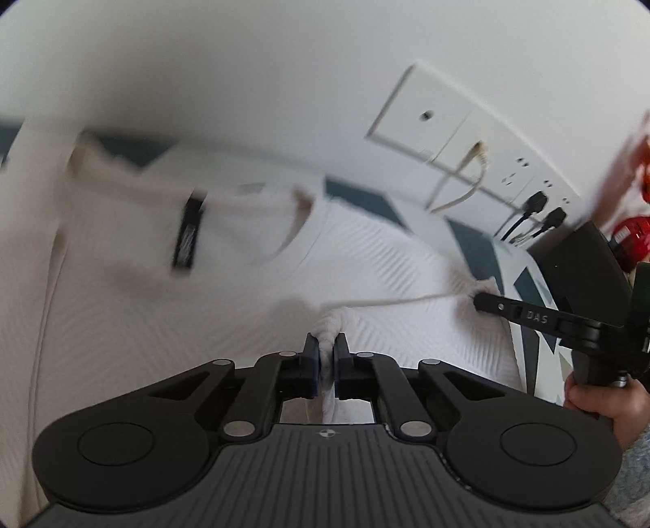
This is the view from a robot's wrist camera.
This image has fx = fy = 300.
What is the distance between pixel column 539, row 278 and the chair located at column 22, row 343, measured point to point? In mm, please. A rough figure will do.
can't see any chair
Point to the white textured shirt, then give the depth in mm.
column 252, row 293, 206 millimetres
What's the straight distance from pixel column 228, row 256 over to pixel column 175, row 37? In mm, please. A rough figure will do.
213 millimetres
